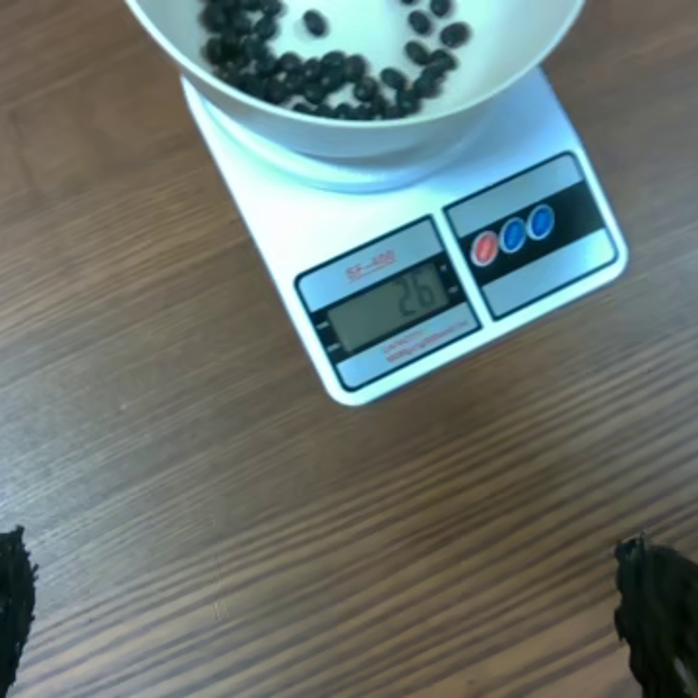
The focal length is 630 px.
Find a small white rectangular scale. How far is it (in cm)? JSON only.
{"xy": [417, 268], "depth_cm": 27.4}
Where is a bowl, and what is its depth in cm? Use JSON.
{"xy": [520, 28], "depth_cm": 23.4}
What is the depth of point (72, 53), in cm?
29.5
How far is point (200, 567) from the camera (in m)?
0.275
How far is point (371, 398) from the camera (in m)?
0.272
